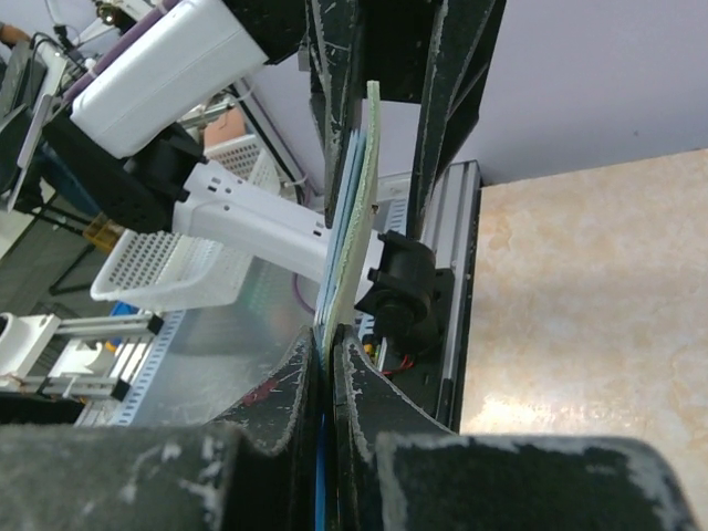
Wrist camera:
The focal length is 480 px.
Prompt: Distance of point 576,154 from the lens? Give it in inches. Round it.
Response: 27

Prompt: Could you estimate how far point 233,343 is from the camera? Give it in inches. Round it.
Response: 28

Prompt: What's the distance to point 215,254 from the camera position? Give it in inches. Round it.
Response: 28

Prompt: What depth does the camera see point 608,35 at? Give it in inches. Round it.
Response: 22

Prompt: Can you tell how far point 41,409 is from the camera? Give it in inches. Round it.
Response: 33

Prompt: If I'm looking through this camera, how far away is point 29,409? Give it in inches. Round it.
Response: 34

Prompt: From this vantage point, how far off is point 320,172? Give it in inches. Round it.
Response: 32

